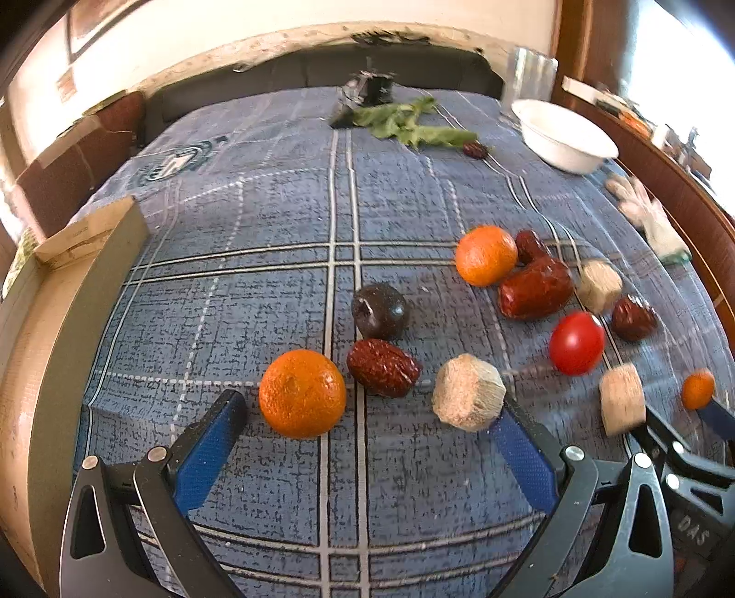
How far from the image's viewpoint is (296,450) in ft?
0.328

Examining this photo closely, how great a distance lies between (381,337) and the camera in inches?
4.69

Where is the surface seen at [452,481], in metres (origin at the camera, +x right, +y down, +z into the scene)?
(0.034, 0.066, 0.092)

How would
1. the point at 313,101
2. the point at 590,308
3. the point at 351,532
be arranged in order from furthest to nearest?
1. the point at 313,101
2. the point at 590,308
3. the point at 351,532

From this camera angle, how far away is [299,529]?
0.265ft

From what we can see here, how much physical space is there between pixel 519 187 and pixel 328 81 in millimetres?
1122

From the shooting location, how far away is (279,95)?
43.4 centimetres

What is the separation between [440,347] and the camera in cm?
12.7

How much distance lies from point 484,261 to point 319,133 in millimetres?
265

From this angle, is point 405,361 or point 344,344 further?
point 344,344

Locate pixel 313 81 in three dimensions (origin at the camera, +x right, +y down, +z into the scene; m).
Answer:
(-0.224, -0.958, 0.888)

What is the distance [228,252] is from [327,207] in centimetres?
7.3

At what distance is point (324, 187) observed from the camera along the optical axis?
183 mm

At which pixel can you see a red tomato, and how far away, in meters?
[577,343], 0.100 meters

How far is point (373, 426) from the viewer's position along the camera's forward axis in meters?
0.106

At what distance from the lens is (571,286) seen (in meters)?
0.121

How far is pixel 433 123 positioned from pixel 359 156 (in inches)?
6.62

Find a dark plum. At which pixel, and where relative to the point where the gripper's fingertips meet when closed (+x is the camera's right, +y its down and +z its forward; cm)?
(380, 312), offset (0.6, -3.4, -1.3)

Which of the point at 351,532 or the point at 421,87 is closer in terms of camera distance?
the point at 351,532
